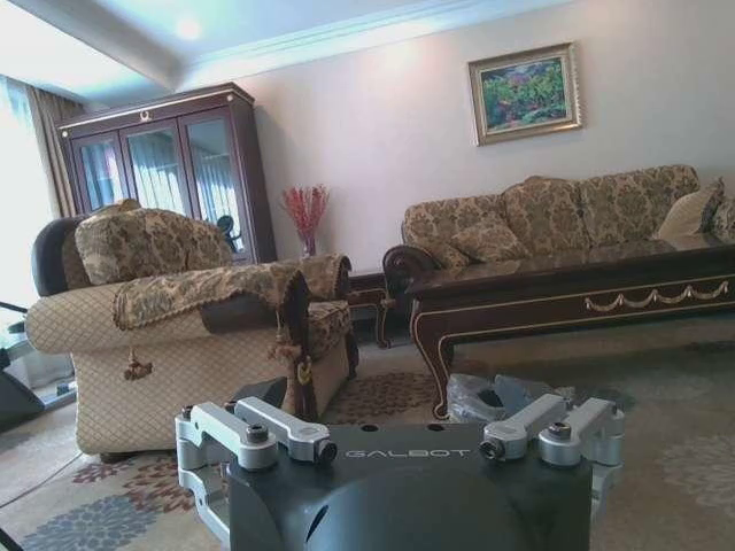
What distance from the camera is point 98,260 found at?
1606 millimetres

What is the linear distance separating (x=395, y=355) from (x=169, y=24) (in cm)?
292.4

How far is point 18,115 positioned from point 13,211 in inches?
31.81

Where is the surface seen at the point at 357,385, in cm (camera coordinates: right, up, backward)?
(-5.5, -52.1, -228.3)

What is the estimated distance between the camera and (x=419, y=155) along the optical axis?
3653 mm

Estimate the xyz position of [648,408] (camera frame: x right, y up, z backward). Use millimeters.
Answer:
(952, -430, -1525)

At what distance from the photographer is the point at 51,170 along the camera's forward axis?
366.2 cm

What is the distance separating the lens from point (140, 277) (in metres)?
1.683

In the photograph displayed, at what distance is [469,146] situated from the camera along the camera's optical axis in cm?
358.5

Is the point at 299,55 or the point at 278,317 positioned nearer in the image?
the point at 278,317

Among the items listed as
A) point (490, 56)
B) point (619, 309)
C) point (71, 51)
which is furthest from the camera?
point (490, 56)

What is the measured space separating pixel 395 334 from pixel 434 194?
1.190m

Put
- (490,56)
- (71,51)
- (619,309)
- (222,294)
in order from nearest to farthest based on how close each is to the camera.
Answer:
(222,294) < (619,309) < (71,51) < (490,56)

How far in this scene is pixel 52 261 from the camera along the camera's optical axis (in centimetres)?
161.4

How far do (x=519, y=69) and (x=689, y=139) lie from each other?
53.36 inches

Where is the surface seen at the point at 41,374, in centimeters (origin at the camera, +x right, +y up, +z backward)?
(-241.3, -68.6, -330.7)

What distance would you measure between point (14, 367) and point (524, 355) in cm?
330.2

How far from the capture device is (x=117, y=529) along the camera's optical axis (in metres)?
1.240

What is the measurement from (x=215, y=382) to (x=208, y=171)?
2.430 meters

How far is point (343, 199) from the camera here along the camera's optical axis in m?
3.781

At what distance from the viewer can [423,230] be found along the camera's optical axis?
132.86 inches

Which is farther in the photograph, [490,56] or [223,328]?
[490,56]

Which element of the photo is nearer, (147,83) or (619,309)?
(619,309)
